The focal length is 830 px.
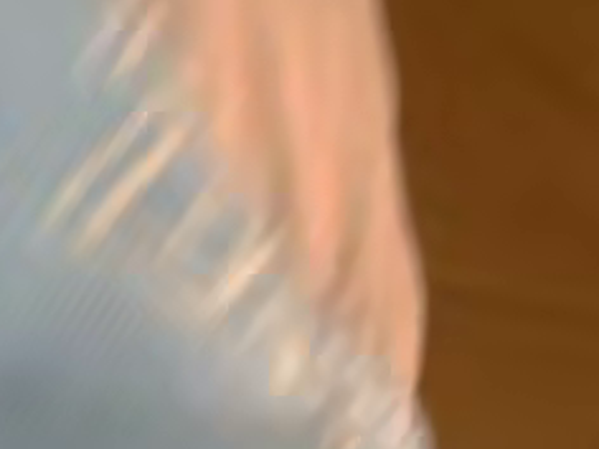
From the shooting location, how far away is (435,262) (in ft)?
1.051

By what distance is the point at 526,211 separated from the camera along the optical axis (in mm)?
407

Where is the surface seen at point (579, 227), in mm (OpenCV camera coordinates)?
(164, 1, 466)

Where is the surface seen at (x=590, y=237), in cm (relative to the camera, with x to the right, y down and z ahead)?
(17.4, 0.7, 47.4)

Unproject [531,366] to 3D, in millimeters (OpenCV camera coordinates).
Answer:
(106, 65, 366)

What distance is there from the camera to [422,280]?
1.018 feet

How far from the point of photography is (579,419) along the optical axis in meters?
0.393

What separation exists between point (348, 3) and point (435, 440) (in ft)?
0.566

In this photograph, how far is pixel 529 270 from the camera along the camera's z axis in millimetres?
391

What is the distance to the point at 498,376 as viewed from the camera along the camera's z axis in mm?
335

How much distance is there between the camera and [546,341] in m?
0.386

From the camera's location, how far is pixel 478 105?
15.36 inches

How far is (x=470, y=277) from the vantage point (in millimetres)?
340
